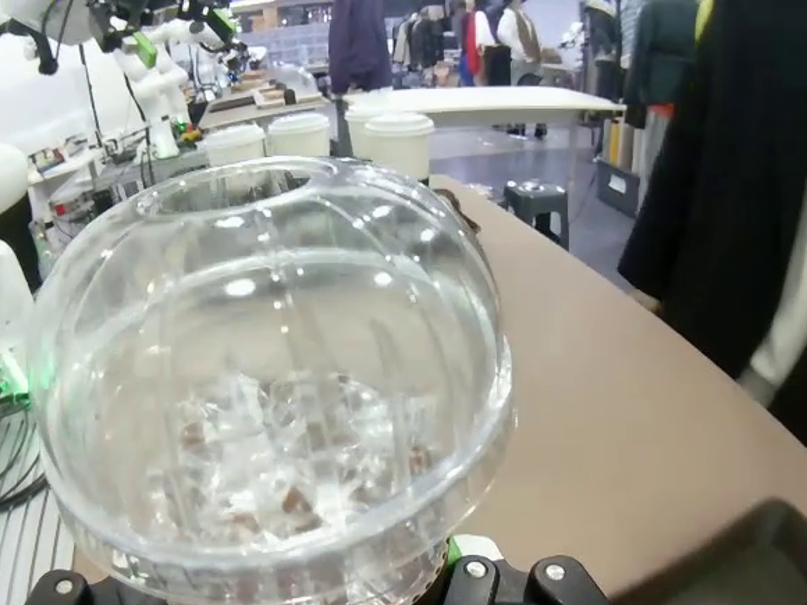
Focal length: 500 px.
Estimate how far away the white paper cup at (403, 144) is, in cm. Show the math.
Real size ≈ 7.2 cm
Edges: (370, 142), (427, 147)
Apparent size = √((427 - 370)² + (147 - 142)²) = 57 px
Depth = focal length · real size / apparent size = 500 · 7.2 / 57 = 63.2 cm
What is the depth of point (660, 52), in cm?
196.0
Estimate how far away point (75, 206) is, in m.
2.68
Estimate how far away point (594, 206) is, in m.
3.17
